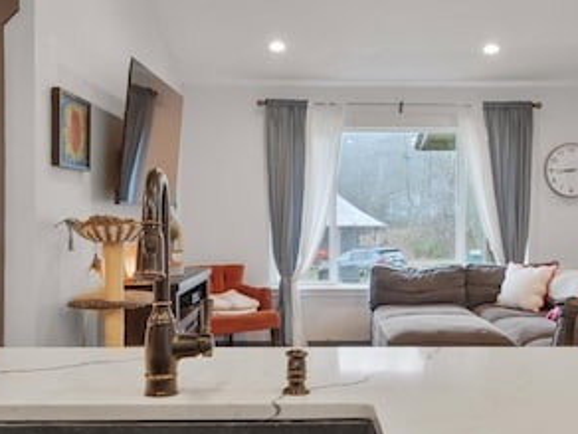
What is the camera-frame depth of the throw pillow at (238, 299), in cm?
498.6
